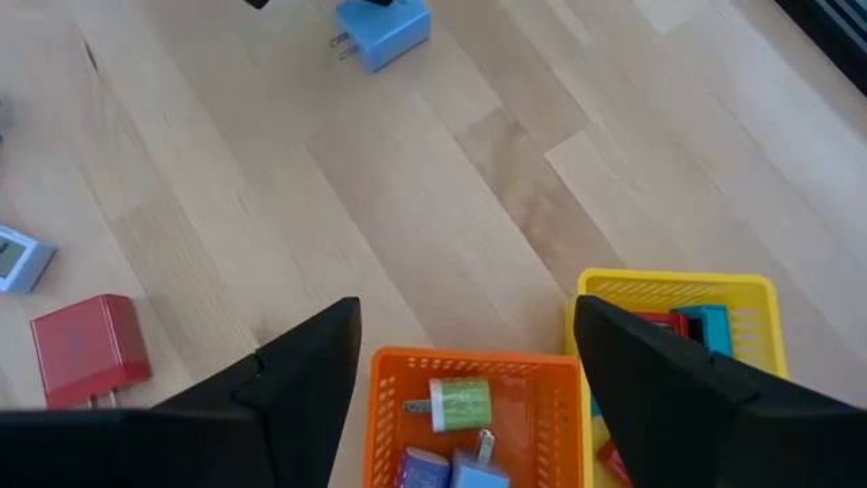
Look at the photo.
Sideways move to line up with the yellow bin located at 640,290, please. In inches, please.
The lateral move that lines the hand up with the yellow bin located at 640,290 is 4.4 inches to the right.
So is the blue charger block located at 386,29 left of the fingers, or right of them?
With respect to the fingers, the blue charger block located at 386,29 is located on the left.
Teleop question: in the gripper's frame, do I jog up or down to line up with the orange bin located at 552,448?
To aim directly at the orange bin located at 552,448, the end effector must shift, in its own frame, down.
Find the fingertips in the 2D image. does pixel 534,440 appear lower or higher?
In the 2D image, pixel 534,440 appears lower than the fingertips.
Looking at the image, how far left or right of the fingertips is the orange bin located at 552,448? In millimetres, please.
The TCP must translate sideways to align with the orange bin located at 552,448, by 58 millimetres to the right.
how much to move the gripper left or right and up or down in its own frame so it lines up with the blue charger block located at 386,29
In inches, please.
To line the gripper up with the blue charger block located at 386,29 in its own frame, it should move 1.7 inches to the left and 3.5 inches up.
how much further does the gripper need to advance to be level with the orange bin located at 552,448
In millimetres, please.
Along the gripper's pointing direction, the orange bin located at 552,448 lies ahead of the fingertips by 98 millimetres.
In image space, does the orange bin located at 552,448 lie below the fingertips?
Yes.
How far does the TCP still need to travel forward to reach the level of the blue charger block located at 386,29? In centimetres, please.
The gripper's remaining advance to be level with the blue charger block located at 386,29 is 24.7 centimetres.
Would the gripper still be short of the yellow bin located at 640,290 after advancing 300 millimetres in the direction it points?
no
